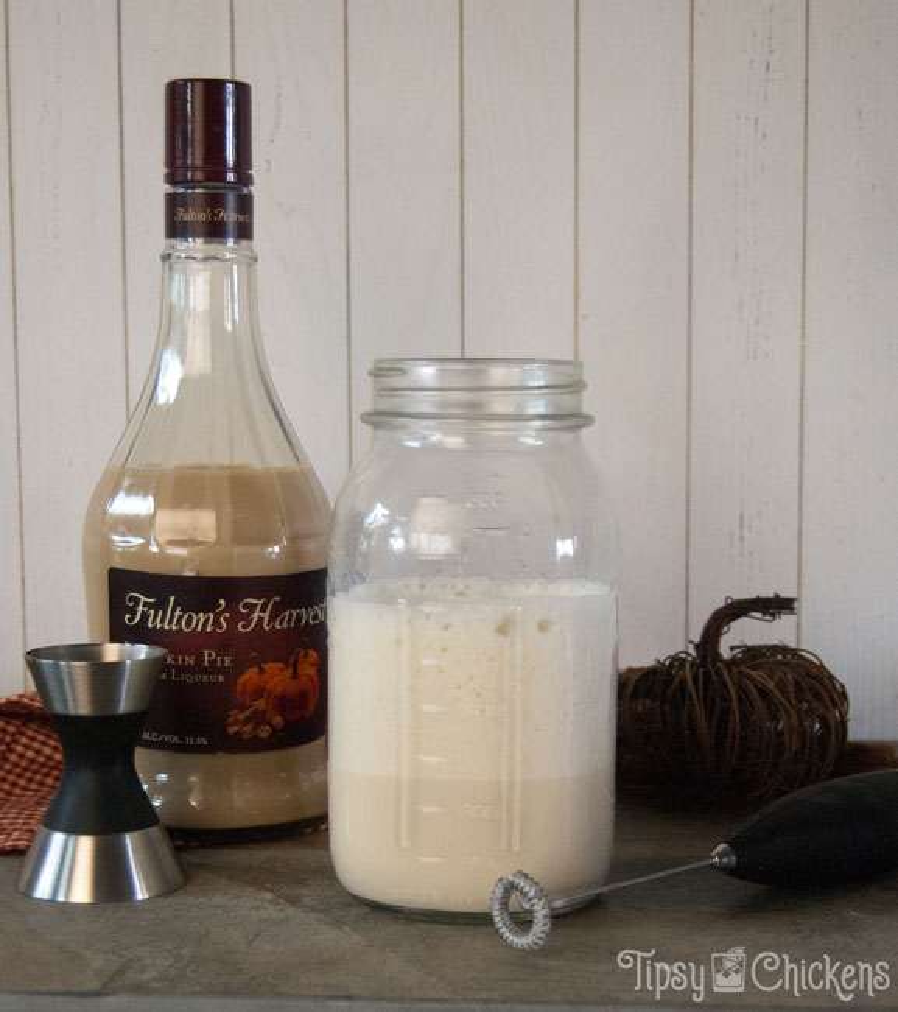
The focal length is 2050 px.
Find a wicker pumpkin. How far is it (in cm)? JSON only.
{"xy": [732, 716], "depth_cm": 76.4}
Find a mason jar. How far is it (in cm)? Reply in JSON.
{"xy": [473, 639], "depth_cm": 64.2}
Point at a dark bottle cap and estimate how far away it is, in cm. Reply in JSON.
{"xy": [207, 133], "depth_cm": 70.7}
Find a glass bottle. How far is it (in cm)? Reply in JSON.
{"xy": [215, 516], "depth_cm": 72.0}
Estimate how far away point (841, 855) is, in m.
0.67
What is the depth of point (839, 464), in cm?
89.3
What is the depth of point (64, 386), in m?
0.91
